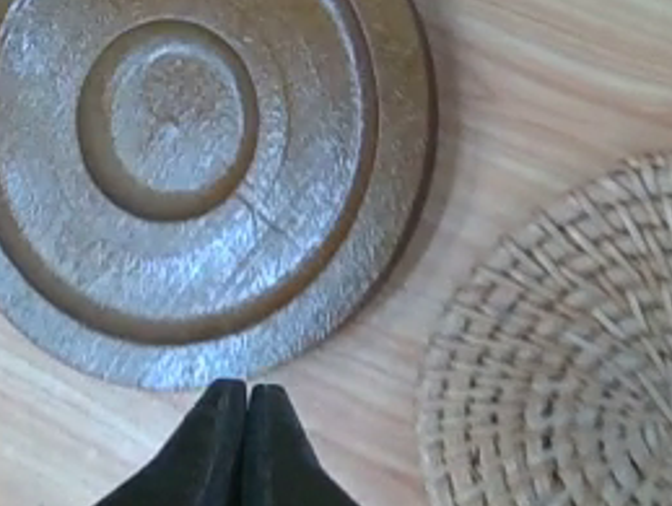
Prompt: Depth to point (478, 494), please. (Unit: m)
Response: roughly 0.195 m

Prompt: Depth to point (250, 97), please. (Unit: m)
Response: roughly 0.201 m

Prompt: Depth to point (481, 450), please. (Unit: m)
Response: roughly 0.194 m

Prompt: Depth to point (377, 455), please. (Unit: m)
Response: roughly 0.207 m

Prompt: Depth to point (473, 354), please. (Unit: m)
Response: roughly 0.193 m

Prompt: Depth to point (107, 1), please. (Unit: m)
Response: roughly 0.206 m

